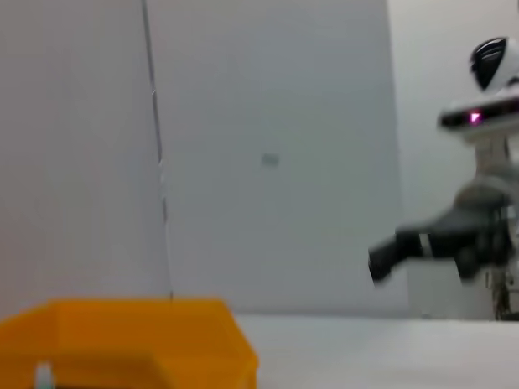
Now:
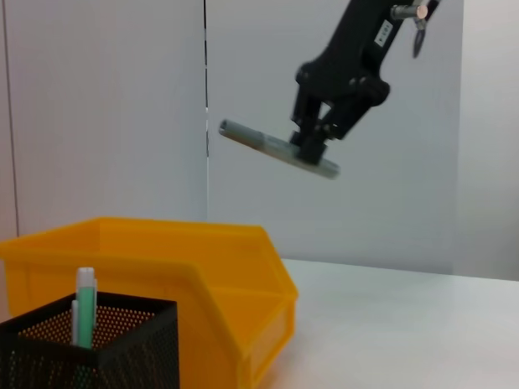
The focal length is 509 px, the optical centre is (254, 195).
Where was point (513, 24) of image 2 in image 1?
[447, 65]
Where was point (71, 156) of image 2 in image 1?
[25, 240]
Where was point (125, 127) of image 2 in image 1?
[78, 204]
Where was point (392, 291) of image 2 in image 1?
[353, 342]
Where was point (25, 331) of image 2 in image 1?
out of view
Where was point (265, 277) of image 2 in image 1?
[225, 349]
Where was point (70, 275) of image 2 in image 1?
[29, 372]
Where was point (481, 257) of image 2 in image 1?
[442, 287]
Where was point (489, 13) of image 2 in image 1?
[423, 56]
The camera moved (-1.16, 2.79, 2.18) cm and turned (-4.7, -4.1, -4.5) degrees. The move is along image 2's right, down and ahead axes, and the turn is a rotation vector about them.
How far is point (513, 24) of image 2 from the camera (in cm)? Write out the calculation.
In image 1: (447, 65)
Lens distortion: small
With the camera's turn undone = (447, 65) rotated by (4.7, 4.1, 4.5) degrees = (507, 33)
Disparity in y = 33 - 24 = 9 px, too small to triangulate
Depth ≈ 212.3 cm
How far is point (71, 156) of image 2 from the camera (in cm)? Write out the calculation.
In image 1: (25, 240)
Lens distortion: small
With the camera's turn undone = (25, 240) rotated by (4.7, 4.1, 4.5) degrees = (67, 181)
Disparity in y = 181 - 156 = 25 px
Pixels from centre = 181 - 195 = -14 px
Depth = (focal length · move down - pixels from centre · move ahead) / disparity = (509 · 2.79 - (-14) · 2.18) / 25 = (1420.11 - (-30.52)) / 25 = 1450.63 / 25 = 58.0 cm
